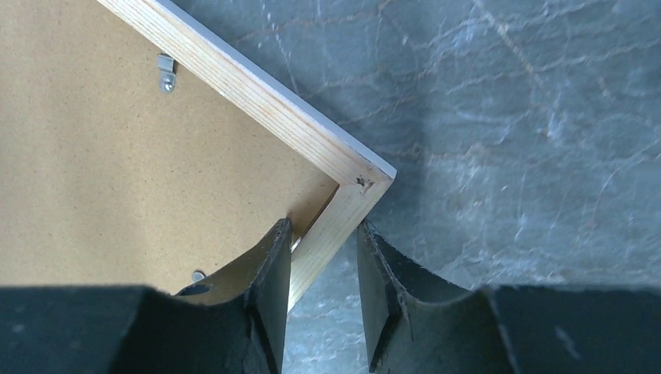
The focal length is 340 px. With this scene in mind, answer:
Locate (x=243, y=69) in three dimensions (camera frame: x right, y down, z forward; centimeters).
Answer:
(-3.4, -4.7, 13.3)

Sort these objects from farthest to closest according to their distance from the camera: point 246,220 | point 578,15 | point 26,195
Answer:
point 26,195 > point 246,220 > point 578,15

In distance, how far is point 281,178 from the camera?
151 mm

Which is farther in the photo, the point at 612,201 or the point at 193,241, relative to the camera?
the point at 193,241

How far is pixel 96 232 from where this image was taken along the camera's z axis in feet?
0.59

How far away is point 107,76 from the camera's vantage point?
0.510 feet

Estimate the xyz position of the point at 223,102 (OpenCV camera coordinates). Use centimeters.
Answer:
(-4.6, -3.8, 14.7)

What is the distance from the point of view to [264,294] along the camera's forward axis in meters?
0.09

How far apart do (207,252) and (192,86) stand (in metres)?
0.08

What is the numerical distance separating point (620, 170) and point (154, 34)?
0.639ft

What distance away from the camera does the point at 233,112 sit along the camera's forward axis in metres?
0.15

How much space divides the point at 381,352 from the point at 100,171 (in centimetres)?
16.0

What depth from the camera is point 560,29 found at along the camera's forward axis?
0.402ft

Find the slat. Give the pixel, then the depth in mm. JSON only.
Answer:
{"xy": [257, 101], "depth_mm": 135}

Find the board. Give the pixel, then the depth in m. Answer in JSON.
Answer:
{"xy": [93, 140], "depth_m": 0.165}

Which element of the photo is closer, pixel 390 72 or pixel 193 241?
pixel 390 72

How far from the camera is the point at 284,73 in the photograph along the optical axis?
14.8 centimetres

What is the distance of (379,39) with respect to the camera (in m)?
0.14

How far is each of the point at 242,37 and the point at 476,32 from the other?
0.10 meters
